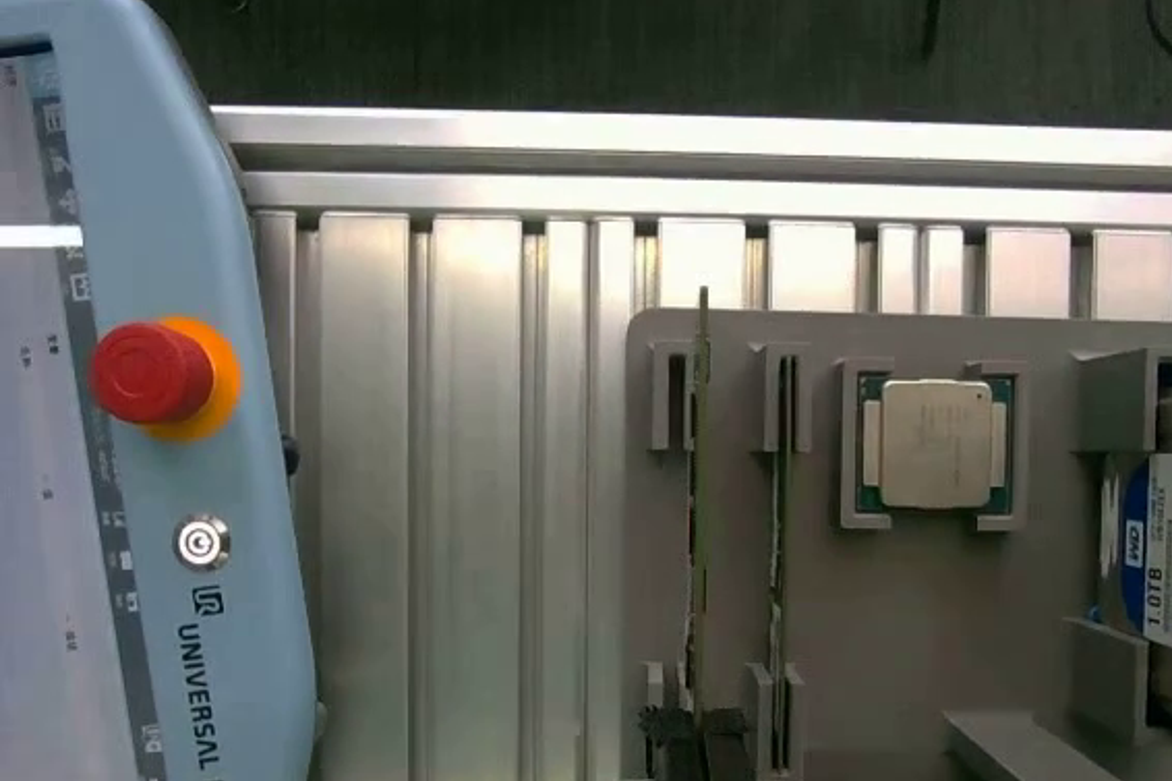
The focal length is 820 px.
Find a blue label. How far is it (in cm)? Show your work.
Position in the image: (1133, 516)
Endpoints: (1133, 473), (1133, 624)
Span in the image = 624 - 473 = 151 px
Physical span ≈ 5.0 cm
Depth = focal length * physical span / span in the image = 820 * 5.0 / 151 = 27.2 cm
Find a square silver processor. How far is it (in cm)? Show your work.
Position in the image: (936, 444)
Endpoints: (936, 380), (936, 508)
Span in the image = 508 - 380 = 128 px
Physical span ≈ 4.3 cm
Depth = focal length * physical span / span in the image = 820 * 4.3 / 128 = 27.5 cm
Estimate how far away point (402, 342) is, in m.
0.288
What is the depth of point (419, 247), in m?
0.292
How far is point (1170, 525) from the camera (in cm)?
24.8
